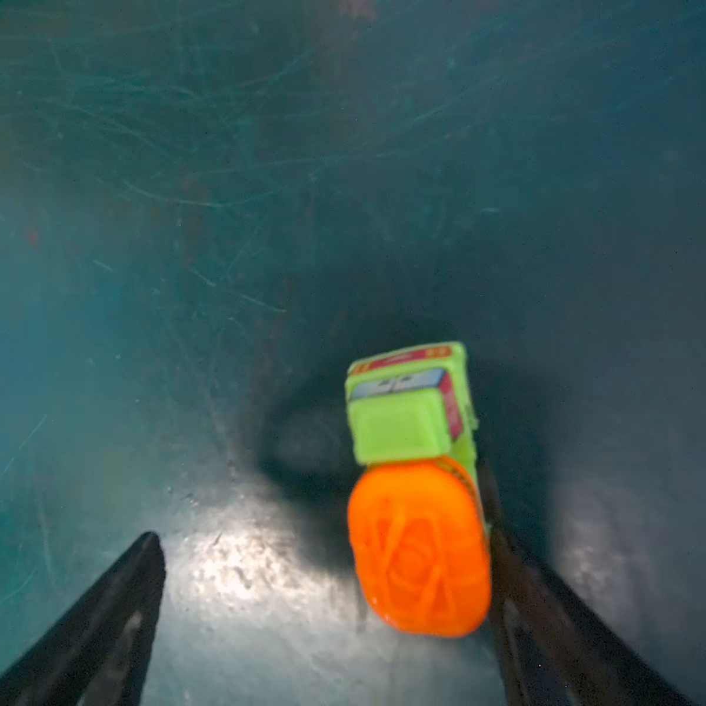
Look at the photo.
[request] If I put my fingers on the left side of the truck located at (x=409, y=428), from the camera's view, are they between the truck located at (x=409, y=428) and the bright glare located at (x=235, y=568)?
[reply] yes
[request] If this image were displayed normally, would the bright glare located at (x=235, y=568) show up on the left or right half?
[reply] left
